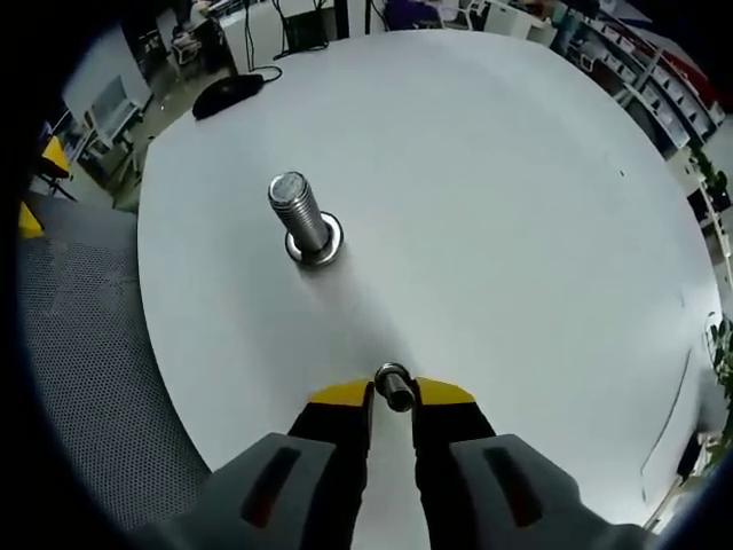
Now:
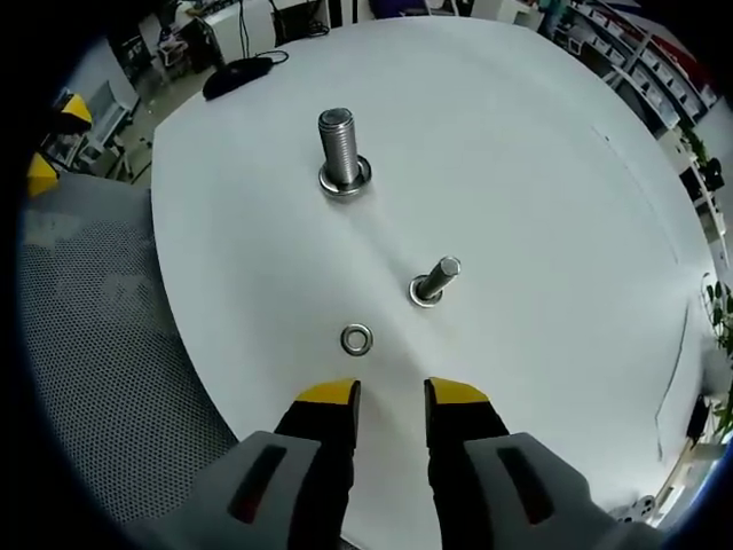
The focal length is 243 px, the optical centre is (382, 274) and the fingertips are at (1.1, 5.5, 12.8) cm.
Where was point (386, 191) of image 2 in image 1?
[365, 246]
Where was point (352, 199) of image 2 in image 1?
[325, 266]
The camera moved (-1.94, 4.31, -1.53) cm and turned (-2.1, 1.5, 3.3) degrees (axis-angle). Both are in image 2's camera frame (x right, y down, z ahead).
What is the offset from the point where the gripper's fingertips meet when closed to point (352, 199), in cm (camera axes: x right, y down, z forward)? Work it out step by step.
Same point in image 1: (325, 266)
Lens distortion: small
With the camera's turn undone = (325, 266) rotated by (2.1, -1.5, -3.3) degrees = (318, 261)
Parallax in y = 261 - 199 = 62 px
Pixels from centre = 261 - 274 = -13 px
Depth = (focal length * move down - pixels from centre * move ahead) / parallax = (243 * 4.31 - (-13) * (-1.53)) / 62 = (1047.33 - 19.89) / 62 = 1027.44 / 62 = 16.6 cm
Right of the camera: about -2.2 cm
Down from the camera: about -5.3 cm
Offset = (right, down, depth) - fingertips = (-2.2, -5.3, 16.6) - (1.1, 5.5, 12.8) = (-3.3, -10.8, 3.8) cm
If I closed now, would that point be between the fingertips? no
